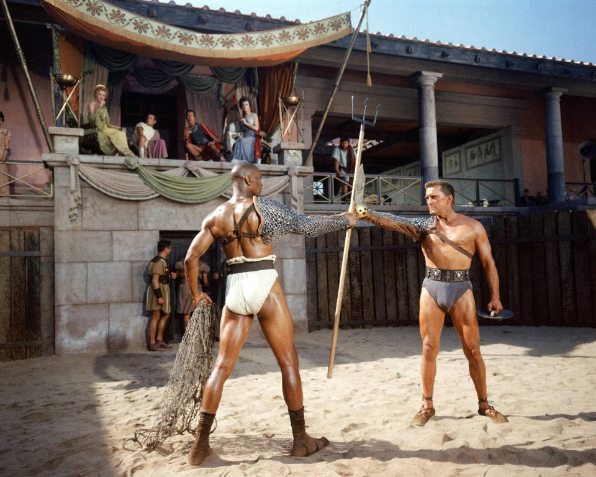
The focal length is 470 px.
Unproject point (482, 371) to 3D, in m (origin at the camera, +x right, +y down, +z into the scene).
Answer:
(1.47, 1.06, 3.77)

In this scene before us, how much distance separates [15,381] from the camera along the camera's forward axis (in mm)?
5801

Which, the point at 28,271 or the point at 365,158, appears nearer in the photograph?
the point at 28,271

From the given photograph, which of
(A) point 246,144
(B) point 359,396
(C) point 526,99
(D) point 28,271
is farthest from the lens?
(C) point 526,99

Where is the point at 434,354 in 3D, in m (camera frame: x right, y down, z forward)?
(1.11, 0.94, 3.82)

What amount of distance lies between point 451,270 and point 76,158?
6048 millimetres

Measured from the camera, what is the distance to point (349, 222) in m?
3.55

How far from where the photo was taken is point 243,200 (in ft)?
11.1

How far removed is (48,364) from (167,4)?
711 cm

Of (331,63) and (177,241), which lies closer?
(177,241)

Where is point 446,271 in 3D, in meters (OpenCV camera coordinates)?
(1.20, 0.27, 3.84)

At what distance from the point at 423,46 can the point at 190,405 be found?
1047 centimetres

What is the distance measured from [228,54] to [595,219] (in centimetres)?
676

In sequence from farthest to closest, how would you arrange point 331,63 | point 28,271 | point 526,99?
1. point 526,99
2. point 331,63
3. point 28,271

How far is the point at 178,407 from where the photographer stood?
3.49 m

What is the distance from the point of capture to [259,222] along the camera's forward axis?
3316 mm

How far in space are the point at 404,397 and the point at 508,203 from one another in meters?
11.0

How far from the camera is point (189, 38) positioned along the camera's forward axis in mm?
7855

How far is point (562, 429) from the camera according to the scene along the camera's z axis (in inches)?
134

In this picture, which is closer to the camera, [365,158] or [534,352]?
[534,352]

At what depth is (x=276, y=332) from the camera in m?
3.22

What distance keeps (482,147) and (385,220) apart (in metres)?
12.5

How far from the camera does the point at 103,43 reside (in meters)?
7.74
